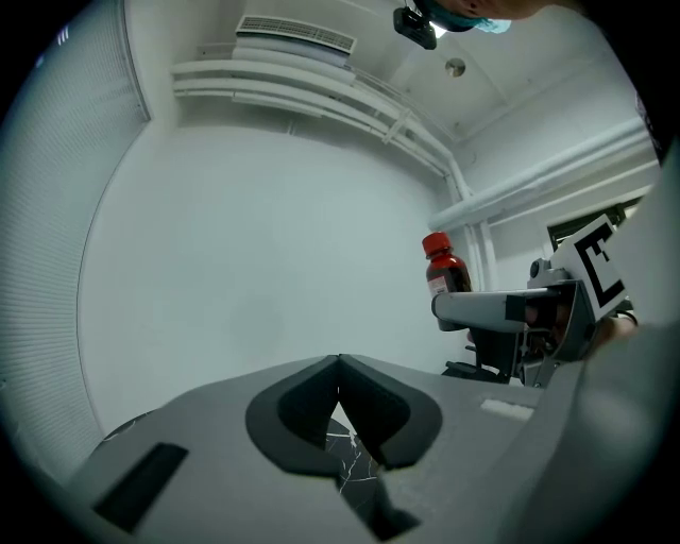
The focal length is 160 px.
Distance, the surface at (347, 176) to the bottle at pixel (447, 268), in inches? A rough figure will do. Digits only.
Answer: 63
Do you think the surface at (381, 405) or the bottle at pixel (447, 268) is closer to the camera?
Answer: surface at (381, 405)
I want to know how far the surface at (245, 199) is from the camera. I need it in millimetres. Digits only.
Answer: 994
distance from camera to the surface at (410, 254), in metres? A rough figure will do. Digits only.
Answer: 1.57
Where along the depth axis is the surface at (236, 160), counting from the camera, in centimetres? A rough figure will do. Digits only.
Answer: 100
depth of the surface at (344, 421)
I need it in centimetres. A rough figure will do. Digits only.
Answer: 83
